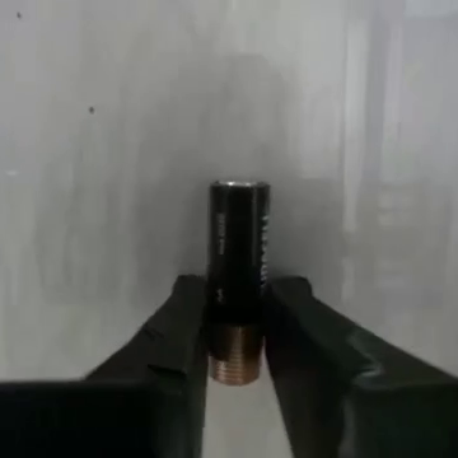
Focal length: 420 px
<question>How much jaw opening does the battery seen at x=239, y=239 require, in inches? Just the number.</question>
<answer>0.5</answer>
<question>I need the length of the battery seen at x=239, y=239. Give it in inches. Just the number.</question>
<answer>1.9</answer>
